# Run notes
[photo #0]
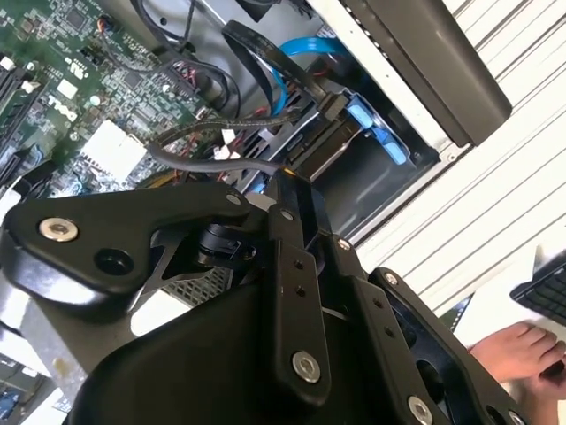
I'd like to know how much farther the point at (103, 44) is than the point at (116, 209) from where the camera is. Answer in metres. Roughly 0.212m.
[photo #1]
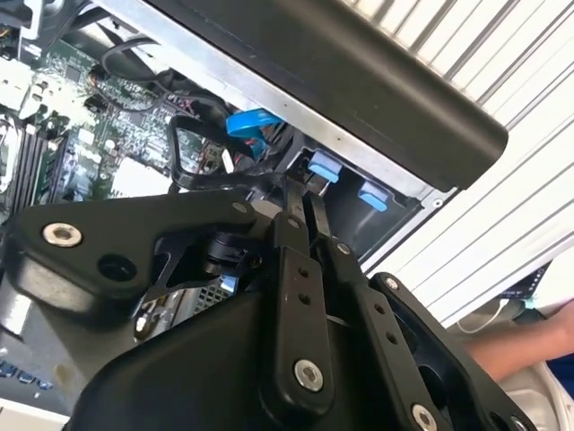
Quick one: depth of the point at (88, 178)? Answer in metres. Roughly 0.361m.
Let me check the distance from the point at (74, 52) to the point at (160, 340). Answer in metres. Roughly 0.314m.
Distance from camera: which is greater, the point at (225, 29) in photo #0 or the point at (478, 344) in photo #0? The point at (478, 344) in photo #0.
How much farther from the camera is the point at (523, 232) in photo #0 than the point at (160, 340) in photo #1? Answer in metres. 0.371m.
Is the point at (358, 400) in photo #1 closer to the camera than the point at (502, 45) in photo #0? Yep.
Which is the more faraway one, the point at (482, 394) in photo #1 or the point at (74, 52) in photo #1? The point at (74, 52) in photo #1.
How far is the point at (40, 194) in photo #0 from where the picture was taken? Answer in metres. Roughly 0.339m.
